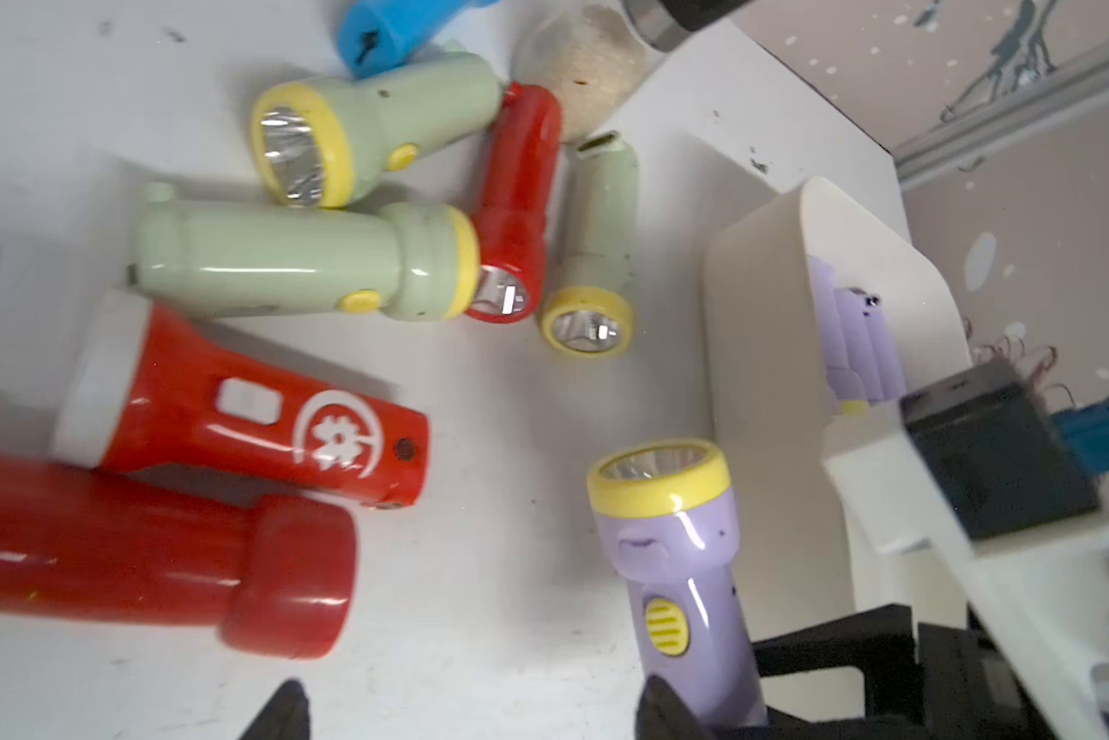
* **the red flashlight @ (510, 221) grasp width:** 3 centimeters
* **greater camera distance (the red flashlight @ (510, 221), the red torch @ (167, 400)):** the red flashlight
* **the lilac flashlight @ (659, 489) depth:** 17 centimeters
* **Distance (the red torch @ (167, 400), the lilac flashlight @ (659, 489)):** 14 centimeters
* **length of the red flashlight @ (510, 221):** 12 centimeters
